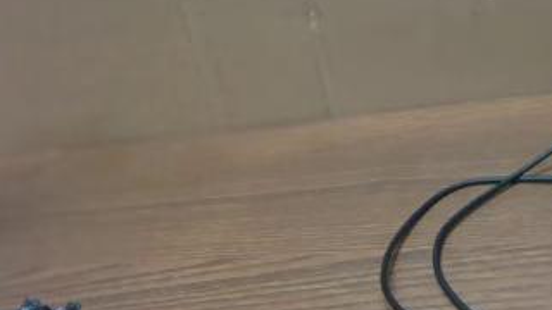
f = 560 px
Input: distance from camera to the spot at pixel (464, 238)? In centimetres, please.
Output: About 40.0 cm from the camera.
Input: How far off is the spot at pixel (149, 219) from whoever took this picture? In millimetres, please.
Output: Close to 557 mm.
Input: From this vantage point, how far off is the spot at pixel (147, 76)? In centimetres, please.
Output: Its depth is about 71.6 cm.
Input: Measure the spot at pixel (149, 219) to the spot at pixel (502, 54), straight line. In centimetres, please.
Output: roughly 39.9 cm
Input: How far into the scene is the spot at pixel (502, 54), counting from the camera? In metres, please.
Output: That's 0.570 m.
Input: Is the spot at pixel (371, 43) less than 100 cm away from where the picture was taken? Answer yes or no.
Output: Yes
